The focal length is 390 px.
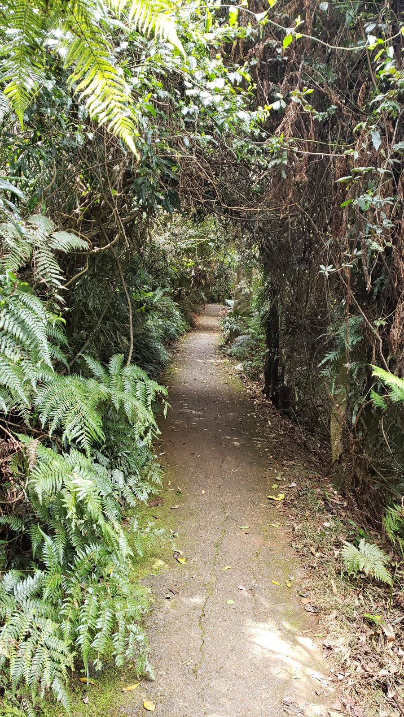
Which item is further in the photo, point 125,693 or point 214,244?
point 214,244

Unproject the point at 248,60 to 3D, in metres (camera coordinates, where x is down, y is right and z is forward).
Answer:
(-3.09, 0.49, 4.05)

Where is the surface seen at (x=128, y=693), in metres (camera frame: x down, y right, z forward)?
(1.95, -0.43, 2.27)

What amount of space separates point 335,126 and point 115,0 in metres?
3.66

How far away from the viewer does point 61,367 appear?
355cm

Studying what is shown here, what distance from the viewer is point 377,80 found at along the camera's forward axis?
335 centimetres

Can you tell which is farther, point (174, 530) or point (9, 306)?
point (174, 530)

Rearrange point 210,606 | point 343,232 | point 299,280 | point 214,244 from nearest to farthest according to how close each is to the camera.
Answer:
point 210,606
point 343,232
point 299,280
point 214,244

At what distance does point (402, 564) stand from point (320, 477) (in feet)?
5.55

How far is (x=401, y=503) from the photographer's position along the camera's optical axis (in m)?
3.34

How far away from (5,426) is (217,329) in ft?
44.7

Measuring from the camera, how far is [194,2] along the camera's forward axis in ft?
9.81

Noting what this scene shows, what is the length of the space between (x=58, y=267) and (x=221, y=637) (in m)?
2.80

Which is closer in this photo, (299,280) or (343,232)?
(343,232)

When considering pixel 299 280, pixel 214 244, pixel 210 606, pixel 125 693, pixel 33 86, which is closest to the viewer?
pixel 33 86

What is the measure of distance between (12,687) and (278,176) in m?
4.52

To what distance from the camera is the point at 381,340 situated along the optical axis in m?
3.46

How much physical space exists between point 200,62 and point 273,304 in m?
3.87

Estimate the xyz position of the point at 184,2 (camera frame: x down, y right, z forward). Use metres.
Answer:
(-2.79, -0.14, 3.06)

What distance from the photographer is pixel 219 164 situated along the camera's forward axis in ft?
14.9

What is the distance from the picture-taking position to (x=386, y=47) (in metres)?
3.16

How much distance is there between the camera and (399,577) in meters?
3.12

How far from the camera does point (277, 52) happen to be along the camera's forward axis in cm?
388
